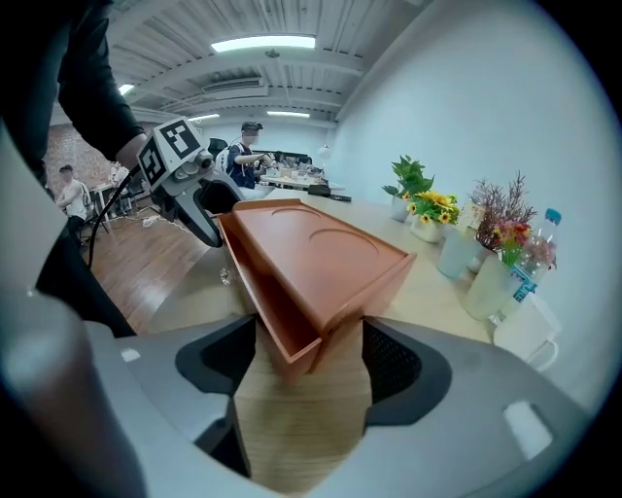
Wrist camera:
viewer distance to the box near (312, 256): 14 centimeters
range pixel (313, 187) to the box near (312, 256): 78 centimeters
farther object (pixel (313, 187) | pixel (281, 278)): pixel (313, 187)
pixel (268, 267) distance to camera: 14 centimeters
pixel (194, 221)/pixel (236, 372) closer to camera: pixel (236, 372)
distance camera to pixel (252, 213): 22 centimeters
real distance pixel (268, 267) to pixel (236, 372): 9 centimeters
